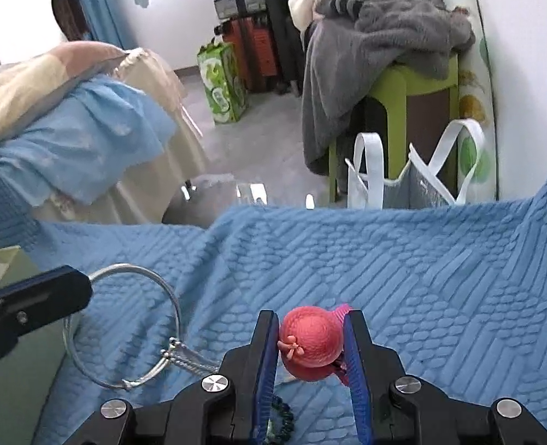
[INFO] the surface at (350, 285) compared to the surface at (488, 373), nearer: surface at (488, 373)
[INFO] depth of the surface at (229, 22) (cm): 140
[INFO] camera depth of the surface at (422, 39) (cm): 47
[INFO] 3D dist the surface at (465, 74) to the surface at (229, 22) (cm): 119
